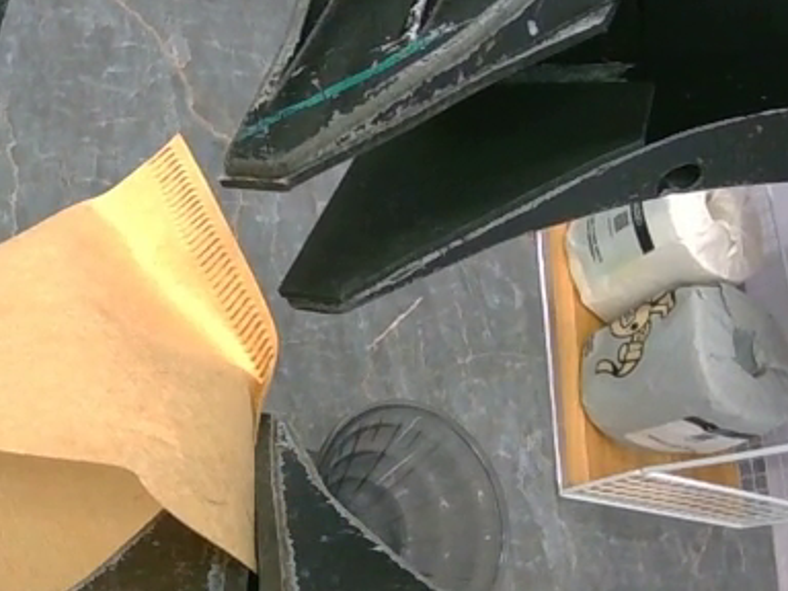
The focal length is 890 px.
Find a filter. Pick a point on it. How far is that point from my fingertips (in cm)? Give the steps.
Where the fingertips would meet: at (255, 439), depth ~ 14.9 cm
Filter: at (407, 470), depth ~ 42.9 cm
Forward = object depth - fingertip depth = 42.9 - 14.9 = 28.0 cm
Right of the fingertips ~ 7.0 cm
Down from the fingertips ~ 4.9 cm
Distance = sqrt(forward**2 + right**2 + down**2) = sqrt(28.0**2 + 7.0**2 + 4.9**2) = 29.3 cm
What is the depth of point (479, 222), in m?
0.17
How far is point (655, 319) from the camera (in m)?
0.63
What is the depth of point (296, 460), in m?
0.12
